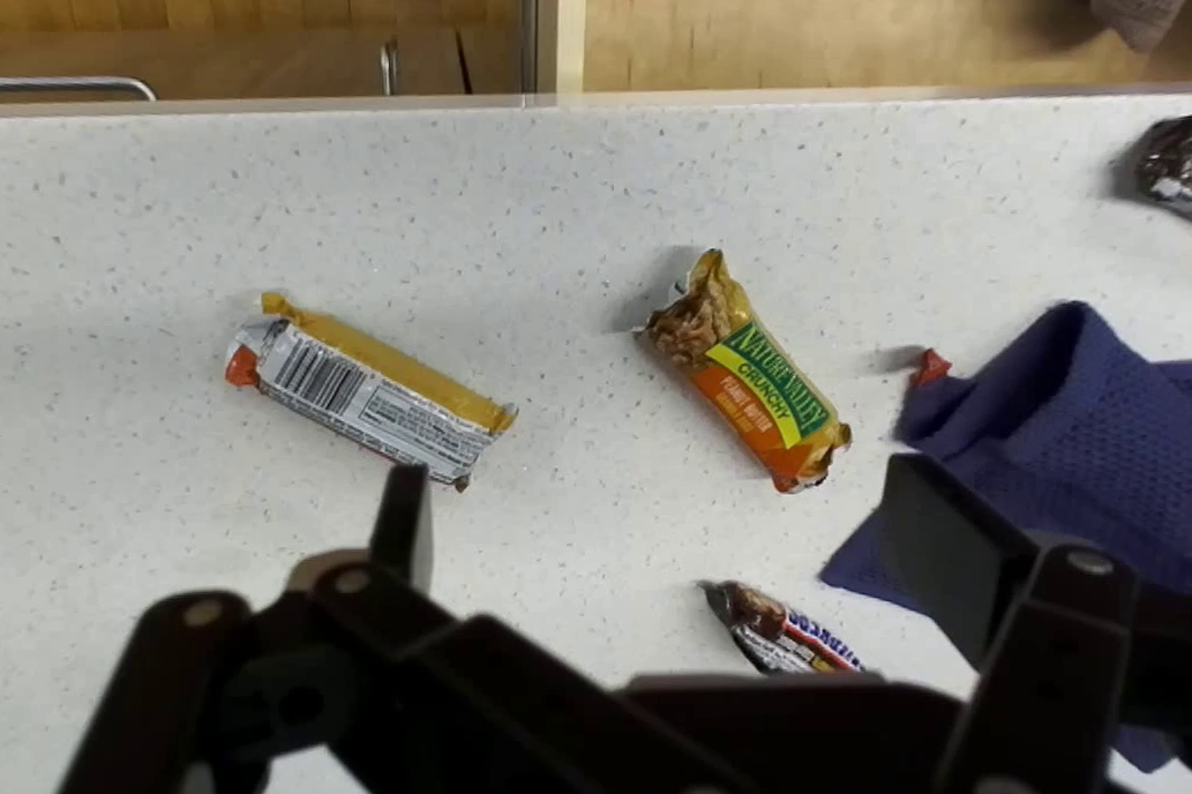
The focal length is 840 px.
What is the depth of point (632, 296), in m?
0.369
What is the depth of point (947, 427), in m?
0.393
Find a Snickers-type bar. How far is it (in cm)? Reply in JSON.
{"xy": [781, 633], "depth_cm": 43.4}
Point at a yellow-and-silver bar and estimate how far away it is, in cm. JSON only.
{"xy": [377, 391], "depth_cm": 35.4}
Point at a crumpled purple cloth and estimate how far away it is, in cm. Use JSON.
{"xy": [1081, 443], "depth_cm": 37.0}
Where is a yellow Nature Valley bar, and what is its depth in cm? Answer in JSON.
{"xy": [751, 381], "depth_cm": 36.1}
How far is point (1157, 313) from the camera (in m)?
0.388
